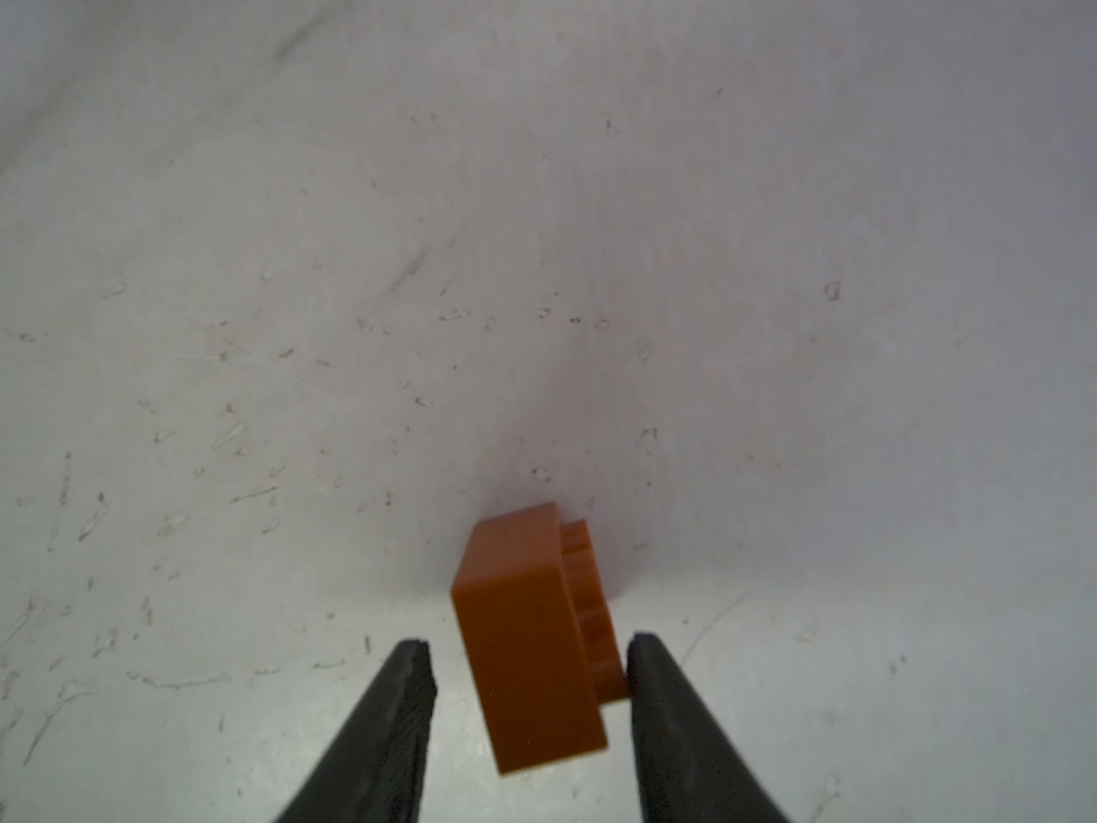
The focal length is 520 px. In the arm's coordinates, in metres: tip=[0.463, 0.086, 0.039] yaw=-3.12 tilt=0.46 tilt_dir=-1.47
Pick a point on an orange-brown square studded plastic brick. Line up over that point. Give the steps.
Orange-brown square studded plastic brick: at (524, 591)
Going straight down, the gripper lands at: (526, 667)
Error right in the image: about -0.001 m
Error up in the image: about 0.017 m
Image right, in the arm's axes = (cos(yaw), sin(yaw)) = (cos(-3.12), sin(-3.12)) = (-1.000, -0.022)
Image up, in the arm's axes = (-sin(yaw), cos(yaw)) = (0.022, -1.000)
Move = error right * image right + error up * image up = -0.001 * (-1.000, -0.022) + 0.017 * (0.022, -1.000) = (0.001, -0.017) m
New position = tip + move = (0.463, 0.086) + (0.001, -0.017) = (0.464, 0.069) m
Length of the move = sqrt(0.001^2 + (-0.017)^2) = 0.017 m
Lined up before moving (within 0.02 m)? 0.017 < 0.02, so yes
